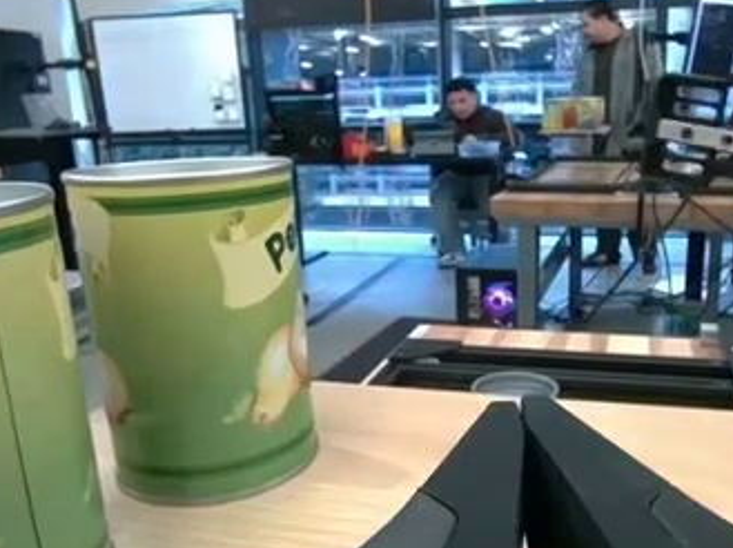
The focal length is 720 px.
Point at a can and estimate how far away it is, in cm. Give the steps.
Position in the image: (186, 230)
Edges: (97, 340), (303, 319)
Size in the image = sqrt((303 - 97)^2 + (340 - 319)^2) = 207 px
Physical size ≈ 6.0 cm
Distance = focal length * physical size / size in the image = 720 * 6.0 / 207 = 20.9 cm
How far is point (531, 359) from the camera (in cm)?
73.1
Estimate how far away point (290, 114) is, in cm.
415.4
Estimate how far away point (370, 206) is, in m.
4.305
